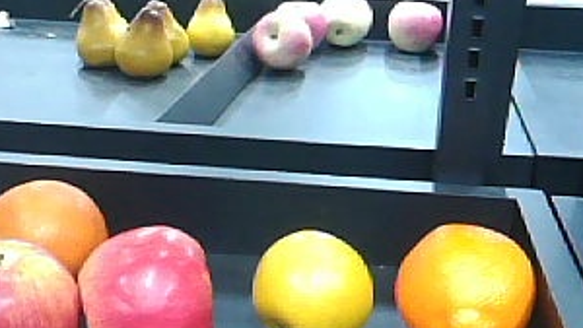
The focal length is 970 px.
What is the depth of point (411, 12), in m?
1.44
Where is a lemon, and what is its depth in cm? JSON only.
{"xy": [313, 292], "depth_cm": 63.3}
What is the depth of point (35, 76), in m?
1.27
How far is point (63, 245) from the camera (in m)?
0.68
